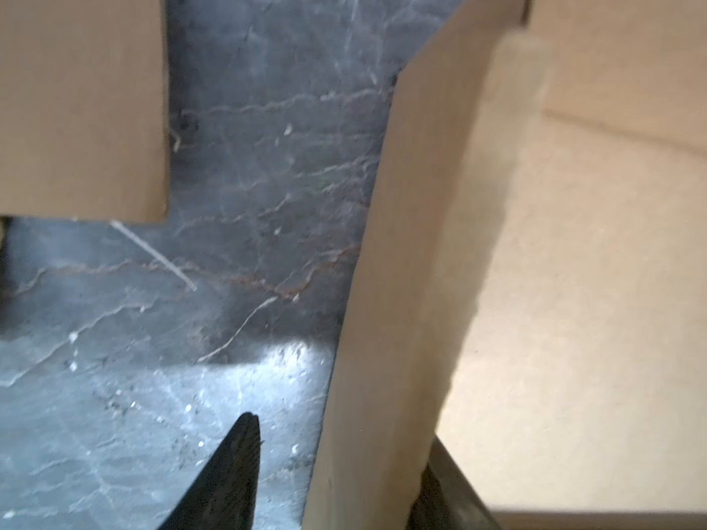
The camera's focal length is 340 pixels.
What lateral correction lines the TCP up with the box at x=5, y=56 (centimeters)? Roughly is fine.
Probably 7 cm to the left.

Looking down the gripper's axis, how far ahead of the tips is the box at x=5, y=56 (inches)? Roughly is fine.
About 1 in, forward only.

